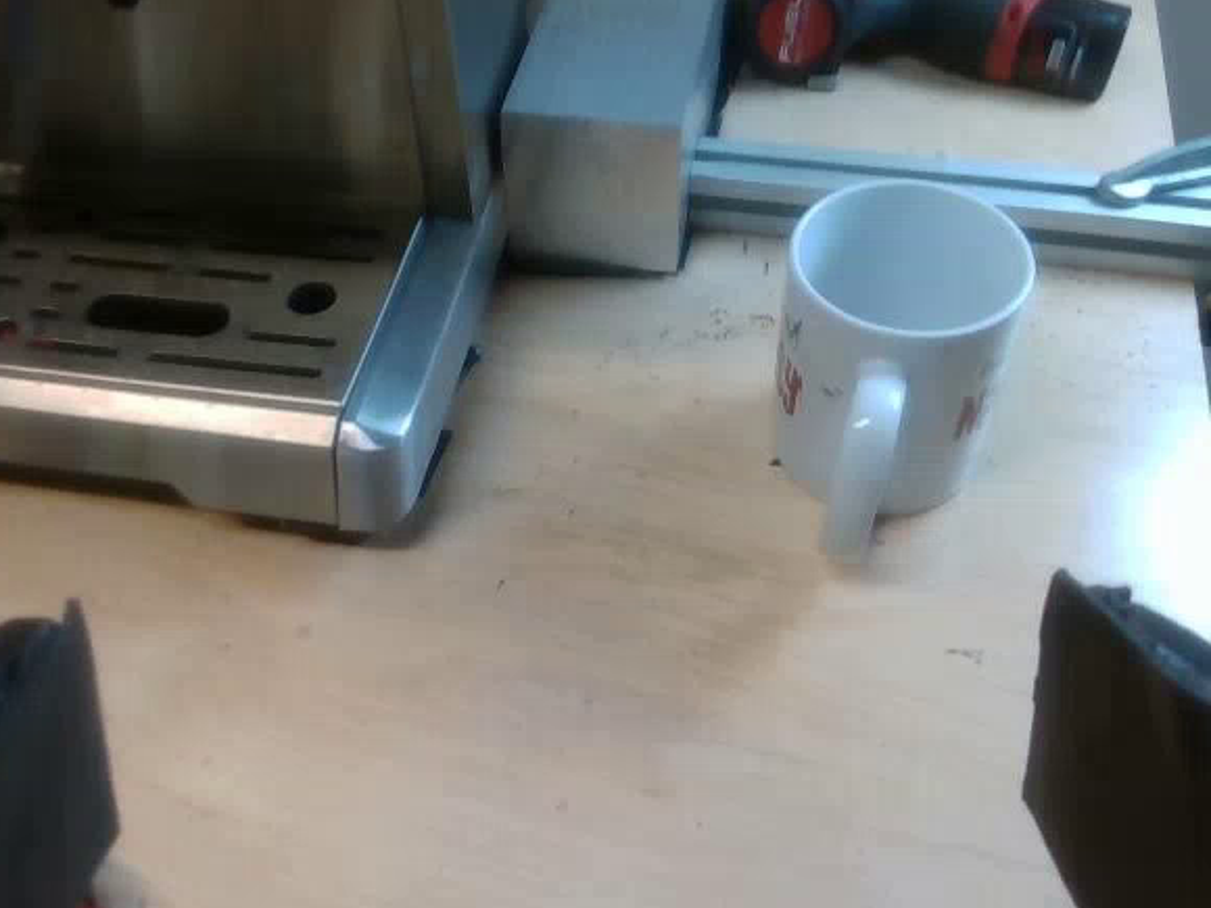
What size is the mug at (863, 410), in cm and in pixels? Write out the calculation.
Real size ~ 13.5 cm
Edge pixels: (822, 537), (937, 185)
Apparent size = sqrt((937 - 822)**2 + (537 - 185)**2) = 370 px
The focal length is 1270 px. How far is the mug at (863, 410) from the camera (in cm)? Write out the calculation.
Distance from the camera = focal length * real size / apparent size = 1270 * 13.5 / 370 = 46.3 cm
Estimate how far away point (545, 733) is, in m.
0.428
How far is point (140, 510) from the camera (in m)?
0.503
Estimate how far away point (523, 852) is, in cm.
40.0
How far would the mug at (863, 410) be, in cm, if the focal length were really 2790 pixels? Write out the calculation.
Distance from the camera = focal length * real size / apparent size = 2790 * 13.5 / 370 = 101.8 cm
